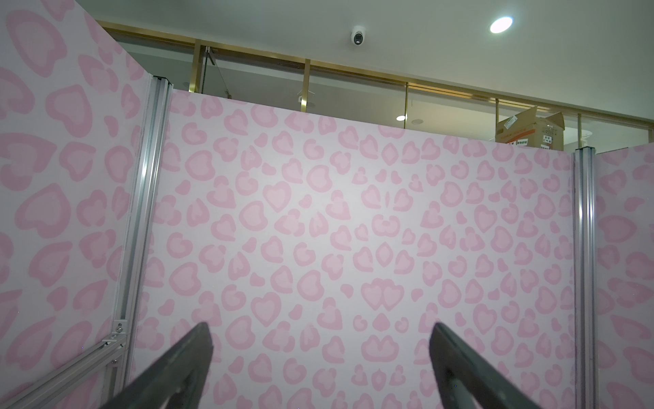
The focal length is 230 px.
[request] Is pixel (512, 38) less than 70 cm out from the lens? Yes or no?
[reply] no
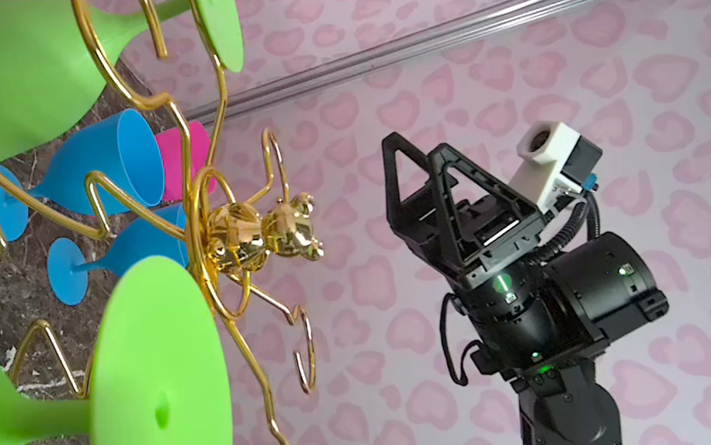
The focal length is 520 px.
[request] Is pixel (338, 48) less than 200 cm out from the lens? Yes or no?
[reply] yes
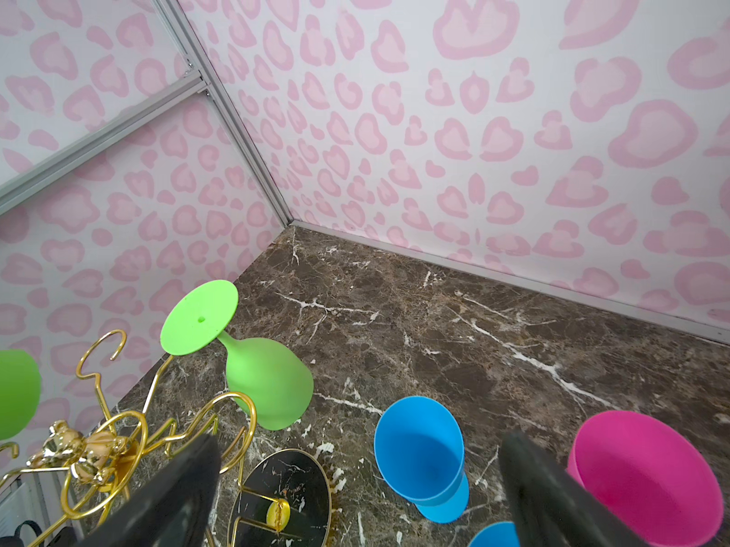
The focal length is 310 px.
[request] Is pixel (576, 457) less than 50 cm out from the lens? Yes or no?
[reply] yes
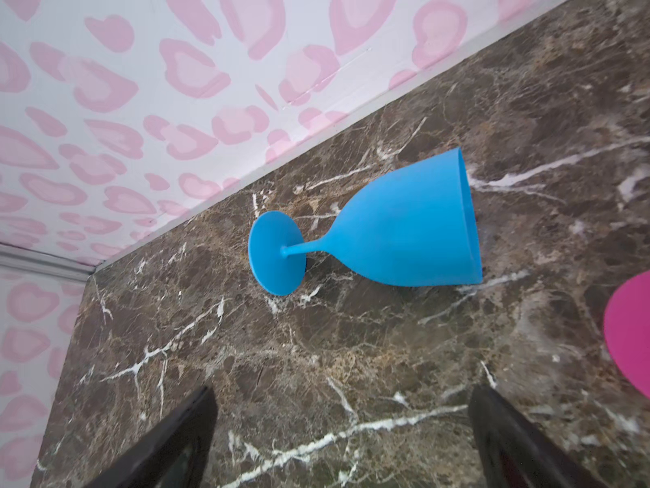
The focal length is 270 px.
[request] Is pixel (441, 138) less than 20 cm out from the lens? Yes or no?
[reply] no
